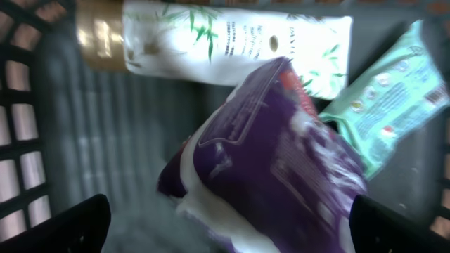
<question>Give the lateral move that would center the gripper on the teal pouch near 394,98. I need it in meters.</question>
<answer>0.146 meters right.</answer>
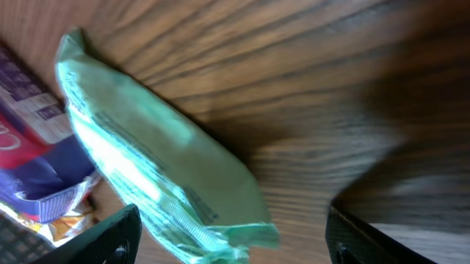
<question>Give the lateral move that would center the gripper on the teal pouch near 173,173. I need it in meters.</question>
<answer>0.024 meters left.</answer>
